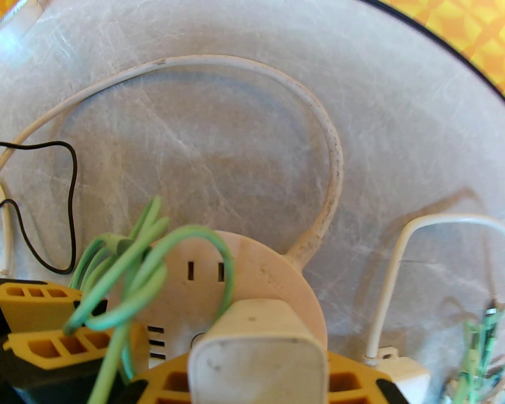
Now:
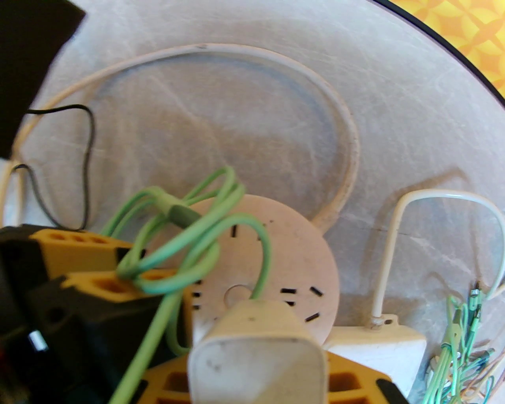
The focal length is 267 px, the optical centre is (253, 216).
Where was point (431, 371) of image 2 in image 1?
[447, 398]
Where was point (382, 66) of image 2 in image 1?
[388, 76]
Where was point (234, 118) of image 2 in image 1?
[229, 145]
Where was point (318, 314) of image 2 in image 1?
hidden
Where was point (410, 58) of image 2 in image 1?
[416, 65]
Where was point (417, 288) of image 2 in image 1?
[432, 316]
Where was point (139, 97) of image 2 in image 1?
[124, 124]
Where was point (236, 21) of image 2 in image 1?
[228, 34]
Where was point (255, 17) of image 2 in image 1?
[248, 29]
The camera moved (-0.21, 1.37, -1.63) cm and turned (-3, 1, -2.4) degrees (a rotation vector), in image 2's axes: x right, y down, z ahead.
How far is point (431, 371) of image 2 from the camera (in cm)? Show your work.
Same point in image 1: (447, 398)
Lens distortion: too large to triangulate
Depth: about 14.8 cm
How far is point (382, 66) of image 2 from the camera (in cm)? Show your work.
Same point in image 1: (388, 76)
Lens distortion: too large to triangulate
Depth: about 18.0 cm
